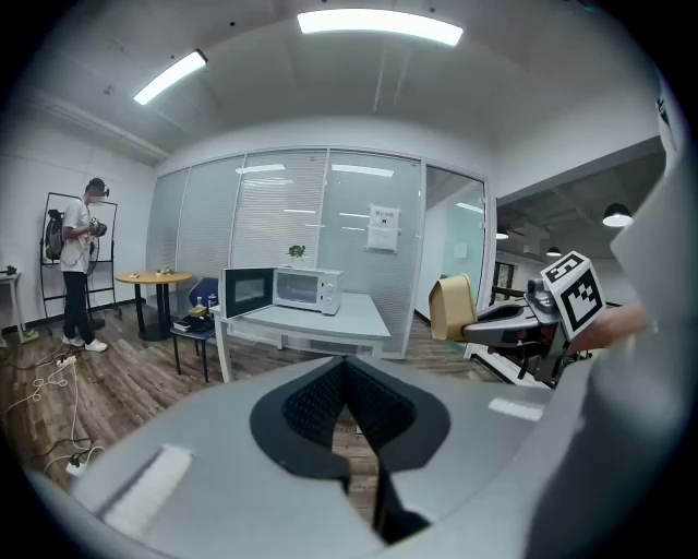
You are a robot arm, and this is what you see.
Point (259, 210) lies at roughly 1.7m from the camera.
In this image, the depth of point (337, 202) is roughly 1.7m.
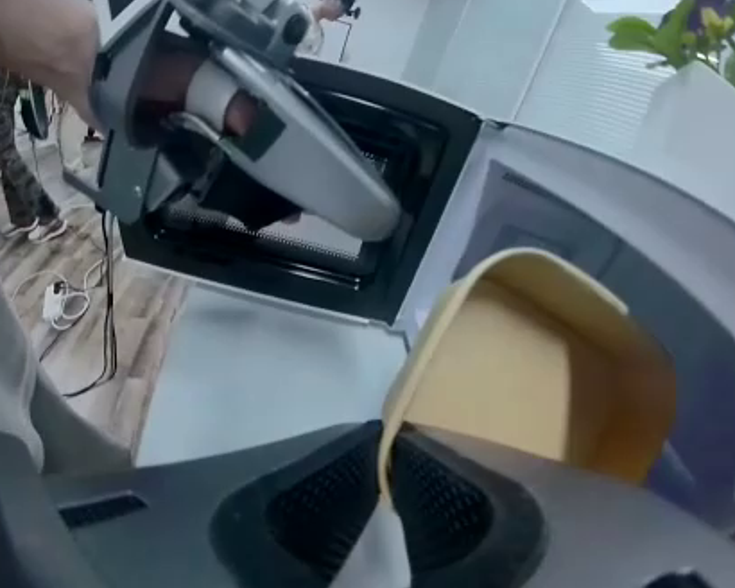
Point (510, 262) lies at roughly 0.1m from the camera.
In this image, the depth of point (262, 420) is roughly 0.2m.
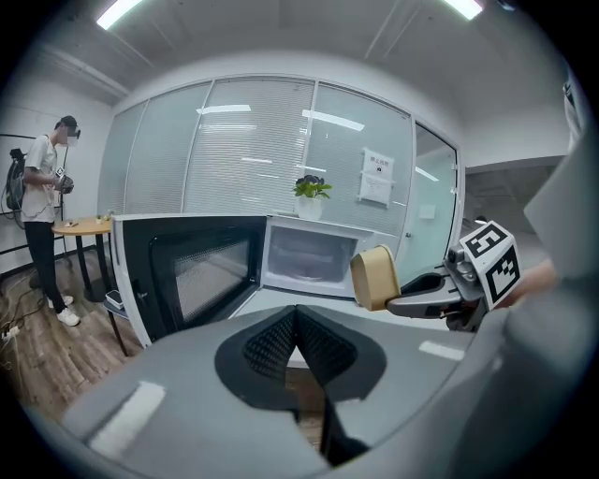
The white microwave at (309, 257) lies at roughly 0.5m from the camera.
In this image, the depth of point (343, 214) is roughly 1.2m.
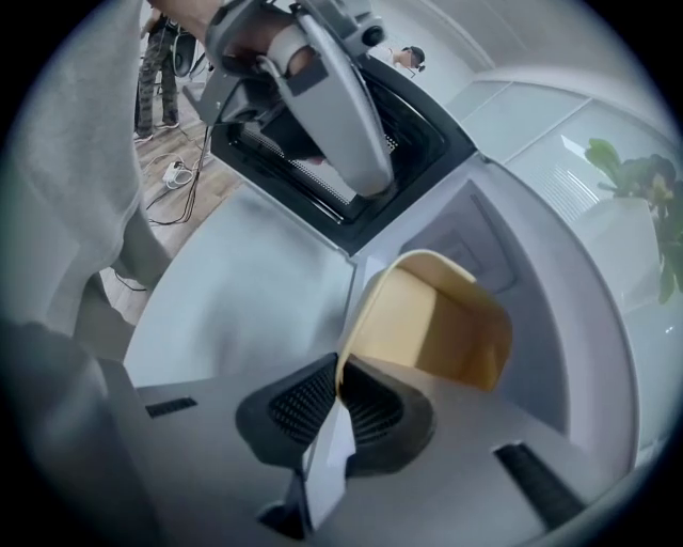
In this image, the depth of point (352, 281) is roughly 0.3m.
